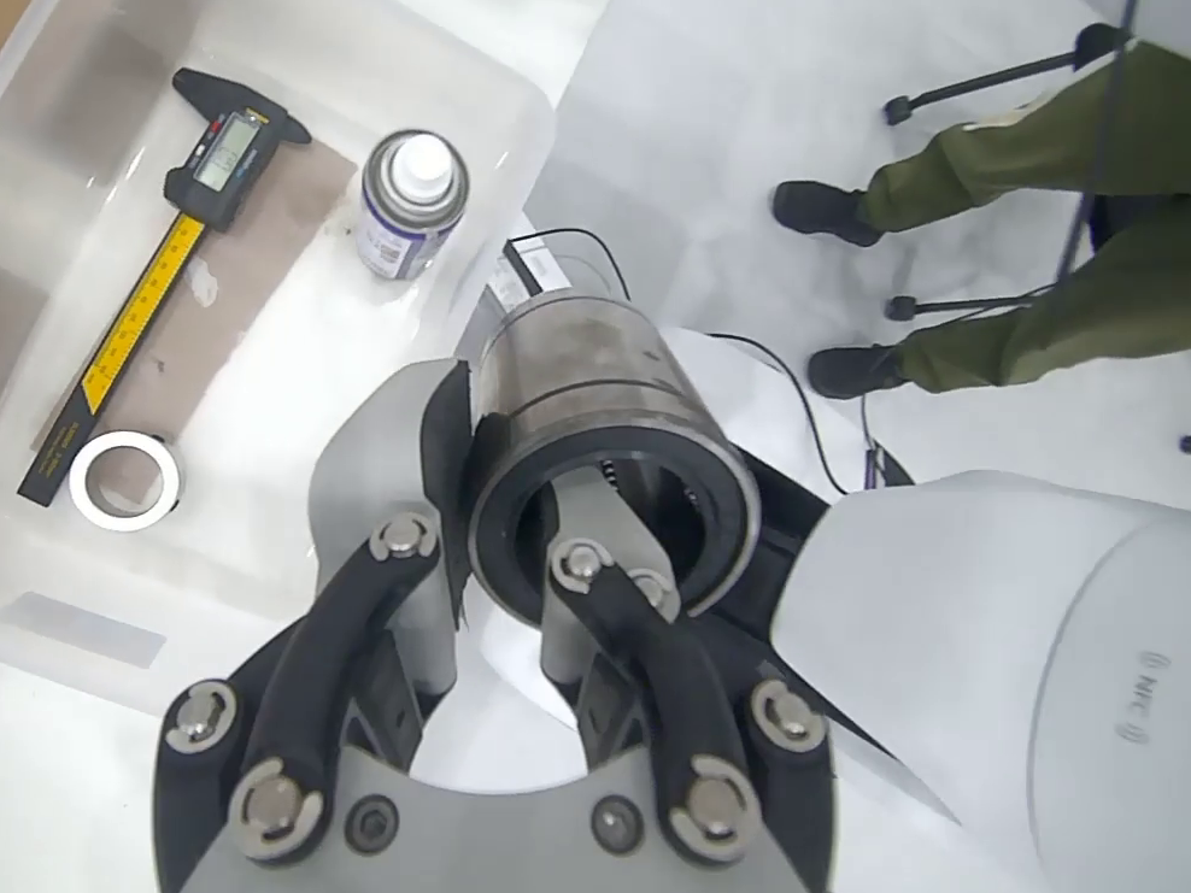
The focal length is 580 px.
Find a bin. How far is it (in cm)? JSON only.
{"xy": [532, 129], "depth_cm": 25.0}
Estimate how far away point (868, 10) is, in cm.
128.6
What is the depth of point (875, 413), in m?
1.25
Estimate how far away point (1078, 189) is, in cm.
80.1
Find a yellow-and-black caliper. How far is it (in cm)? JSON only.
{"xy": [142, 306], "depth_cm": 28.5}
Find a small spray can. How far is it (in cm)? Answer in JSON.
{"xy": [410, 205], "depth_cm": 22.9}
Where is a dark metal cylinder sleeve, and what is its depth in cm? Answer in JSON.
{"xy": [590, 376], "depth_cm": 11.8}
